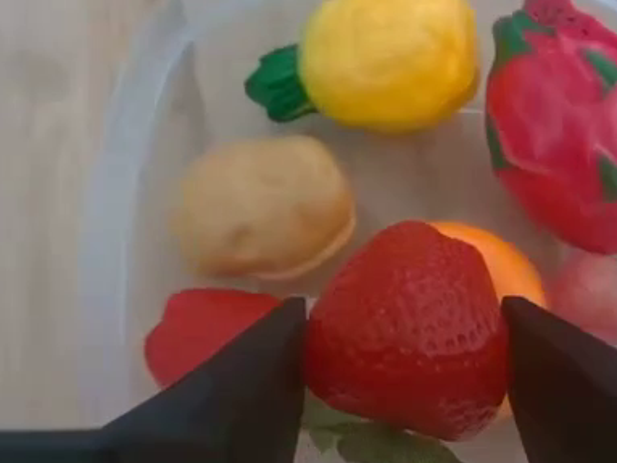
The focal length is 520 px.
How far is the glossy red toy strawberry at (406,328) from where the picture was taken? 8.9 centimetres.
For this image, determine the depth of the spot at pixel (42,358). 18.9 centimetres.
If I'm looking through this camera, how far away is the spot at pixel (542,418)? 8.1 centimetres.
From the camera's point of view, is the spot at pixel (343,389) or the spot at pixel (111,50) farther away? The spot at pixel (111,50).
